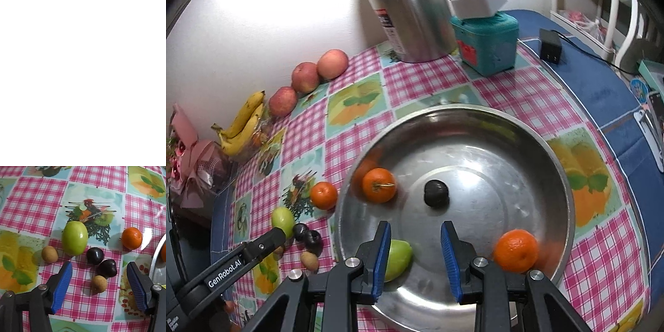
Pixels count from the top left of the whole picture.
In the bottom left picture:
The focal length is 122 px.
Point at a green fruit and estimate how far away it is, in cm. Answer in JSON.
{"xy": [74, 238], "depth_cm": 16.1}
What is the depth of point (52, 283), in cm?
8.0
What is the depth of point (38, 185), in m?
0.22
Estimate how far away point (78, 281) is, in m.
0.17
